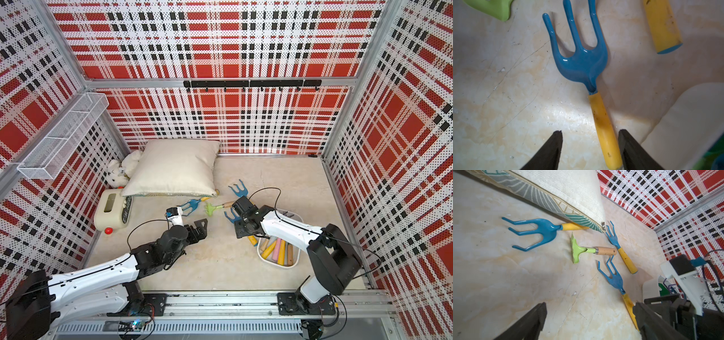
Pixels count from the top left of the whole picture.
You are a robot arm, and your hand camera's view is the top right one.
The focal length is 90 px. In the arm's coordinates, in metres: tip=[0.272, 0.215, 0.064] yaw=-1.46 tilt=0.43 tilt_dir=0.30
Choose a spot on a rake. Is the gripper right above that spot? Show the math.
Rake: pixel (582, 63)
Spot straight below the gripper: (592, 116)
Offset right in the image ≈ -0.014 m
Offset up in the image ≈ 0.075 m
Image right, in the arm's axes = (cos(yaw), sin(yaw)) = (cos(-1.46), sin(-1.46)) = (0.111, -0.994)
Image up, in the arm's axes = (-sin(yaw), cos(yaw)) = (0.994, 0.111)
Move = offset right * image right + offset up * image up = -0.014 * (0.111, -0.994) + 0.075 * (0.994, 0.111) = (0.073, 0.022) m
Target = tip + move = (0.272, 0.215) + (0.073, 0.022) = (0.345, 0.237) m
Distance to move = sqrt(0.073^2 + 0.022^2) = 0.076 m
Lined up (within 0.02 m)? 0.076 >= 0.02, so no
